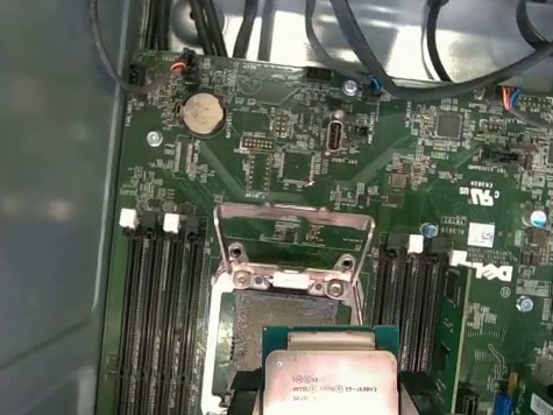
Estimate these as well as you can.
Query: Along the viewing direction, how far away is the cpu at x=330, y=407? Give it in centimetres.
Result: 14.3 cm
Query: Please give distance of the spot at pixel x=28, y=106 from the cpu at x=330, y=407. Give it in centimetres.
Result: 14.2 cm
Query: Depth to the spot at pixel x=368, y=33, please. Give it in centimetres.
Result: 24.6 cm
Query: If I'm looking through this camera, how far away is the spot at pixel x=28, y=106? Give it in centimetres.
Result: 16.3 cm
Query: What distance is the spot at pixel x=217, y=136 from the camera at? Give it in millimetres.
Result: 237 mm
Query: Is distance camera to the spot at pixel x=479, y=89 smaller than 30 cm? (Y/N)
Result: Y
